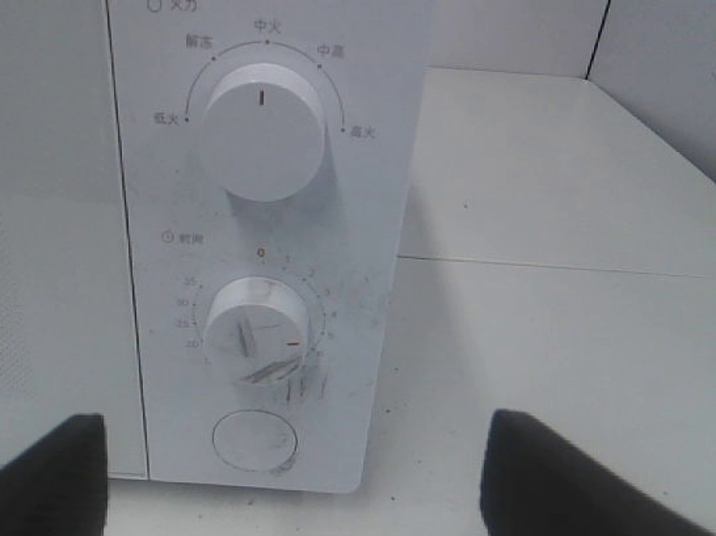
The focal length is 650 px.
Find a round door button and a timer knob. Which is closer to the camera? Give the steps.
Round door button: at (253, 439), depth ≈ 27.8 cm
Timer knob: at (256, 328), depth ≈ 22.6 cm
Depths: 22.6 < 27.8
Closer to the camera: timer knob
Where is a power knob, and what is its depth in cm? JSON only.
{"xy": [262, 131], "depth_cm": 18.8}
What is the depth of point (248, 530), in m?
0.30
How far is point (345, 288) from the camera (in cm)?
23.5
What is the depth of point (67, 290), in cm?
24.3
